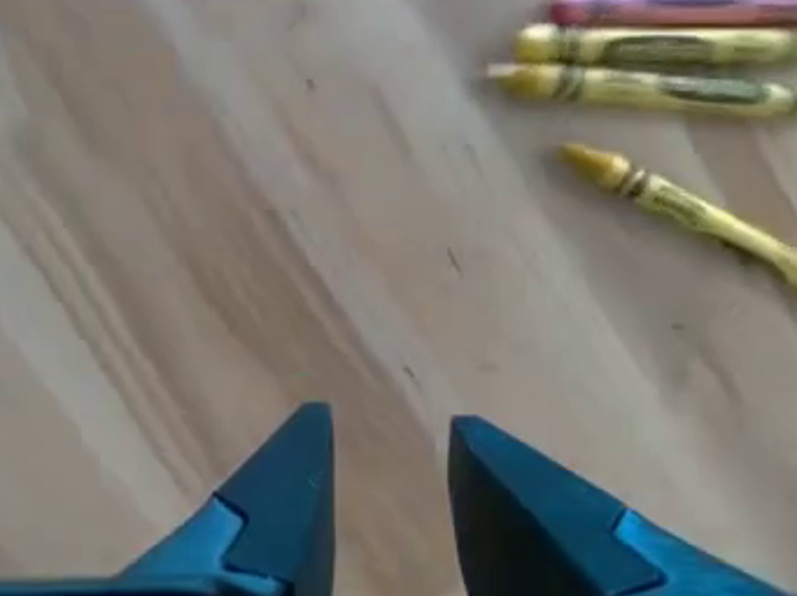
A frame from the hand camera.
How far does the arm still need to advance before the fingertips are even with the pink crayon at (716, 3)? 11.8 cm
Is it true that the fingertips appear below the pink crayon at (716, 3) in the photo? Yes
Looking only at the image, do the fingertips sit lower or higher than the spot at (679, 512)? Higher
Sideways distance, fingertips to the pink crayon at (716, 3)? Right 8.9 cm
